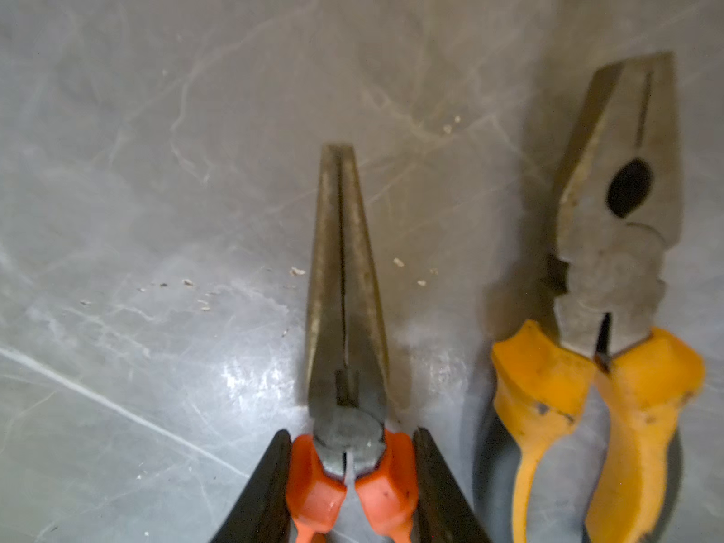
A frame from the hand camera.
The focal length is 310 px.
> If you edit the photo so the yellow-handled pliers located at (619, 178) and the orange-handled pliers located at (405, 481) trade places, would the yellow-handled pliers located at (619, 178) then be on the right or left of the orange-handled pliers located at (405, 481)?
Left.
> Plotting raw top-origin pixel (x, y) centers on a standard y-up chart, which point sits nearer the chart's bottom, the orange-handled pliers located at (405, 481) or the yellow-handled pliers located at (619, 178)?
The yellow-handled pliers.
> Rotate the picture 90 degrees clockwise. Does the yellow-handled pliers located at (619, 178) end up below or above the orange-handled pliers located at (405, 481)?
Below.
